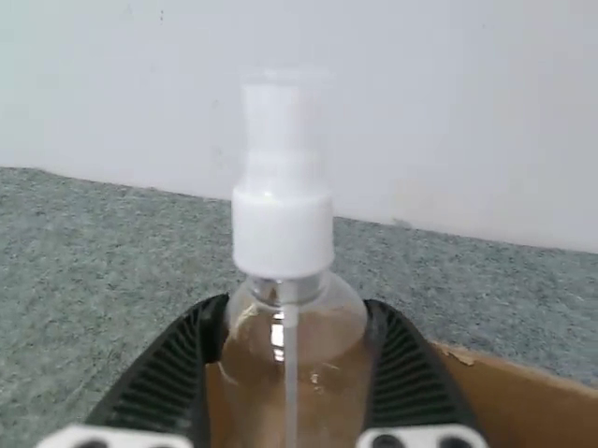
Q1. Locate a bottle with one point. Not visible? Then just say NOT_FOUND.
A1. (282, 234)

Q2. Could you estimate how far pixel (255, 24) is from the camera (millimetres)? Digits only.
A2. 353

Q3. What depth does the camera see pixel (285, 17) at (millimetres)? Digits only.
A3. 344

